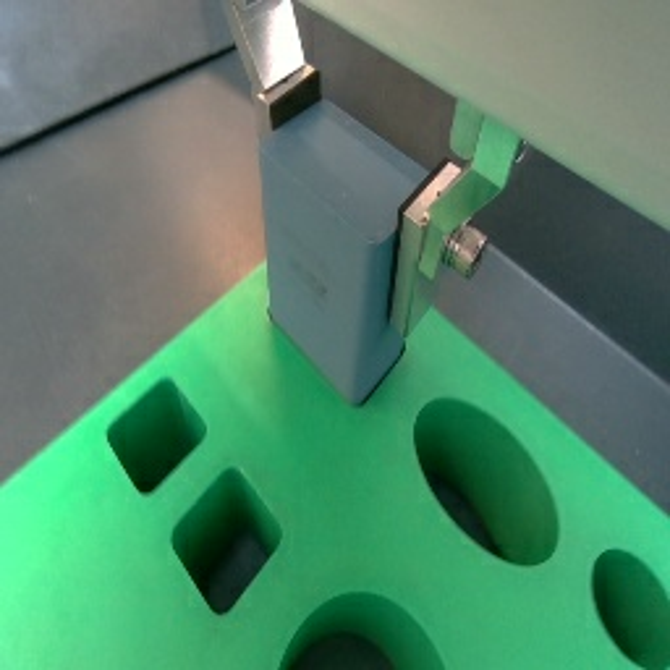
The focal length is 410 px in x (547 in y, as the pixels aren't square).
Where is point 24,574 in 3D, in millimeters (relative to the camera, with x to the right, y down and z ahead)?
(-89, 53, 119)

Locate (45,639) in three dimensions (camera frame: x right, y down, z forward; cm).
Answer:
(-7.8, 6.3, 11.2)

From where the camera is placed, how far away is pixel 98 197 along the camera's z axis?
0.276 metres

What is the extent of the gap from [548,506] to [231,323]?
132 mm

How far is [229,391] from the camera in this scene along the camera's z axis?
6.07 inches

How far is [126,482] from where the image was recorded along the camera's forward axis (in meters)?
0.134

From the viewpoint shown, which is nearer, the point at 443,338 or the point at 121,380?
the point at 443,338

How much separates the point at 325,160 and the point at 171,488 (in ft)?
0.306

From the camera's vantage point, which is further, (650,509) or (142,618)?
(650,509)

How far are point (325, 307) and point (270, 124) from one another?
0.151ft

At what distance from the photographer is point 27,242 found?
25.1 cm

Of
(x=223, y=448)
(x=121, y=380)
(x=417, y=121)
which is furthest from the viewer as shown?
(x=417, y=121)

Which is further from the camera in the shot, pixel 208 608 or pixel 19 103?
pixel 19 103

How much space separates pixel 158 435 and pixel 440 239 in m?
0.126

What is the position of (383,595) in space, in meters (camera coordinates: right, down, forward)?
(0.017, 0.060, 0.124)

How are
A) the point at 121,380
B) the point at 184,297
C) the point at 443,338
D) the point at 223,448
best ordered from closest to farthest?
the point at 223,448 < the point at 443,338 < the point at 121,380 < the point at 184,297

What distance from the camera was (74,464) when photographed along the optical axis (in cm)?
13.6

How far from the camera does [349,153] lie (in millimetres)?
122

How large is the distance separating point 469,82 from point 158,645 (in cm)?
12.9

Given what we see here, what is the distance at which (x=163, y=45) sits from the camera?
13.73 inches

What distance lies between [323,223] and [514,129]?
58mm

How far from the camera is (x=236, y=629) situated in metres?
0.116

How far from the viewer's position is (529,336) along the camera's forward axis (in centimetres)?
24.4
